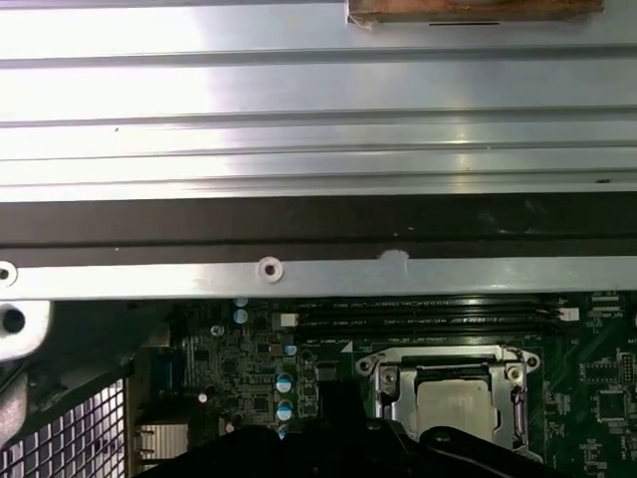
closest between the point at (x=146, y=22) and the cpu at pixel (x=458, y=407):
The cpu at pixel (x=458, y=407)
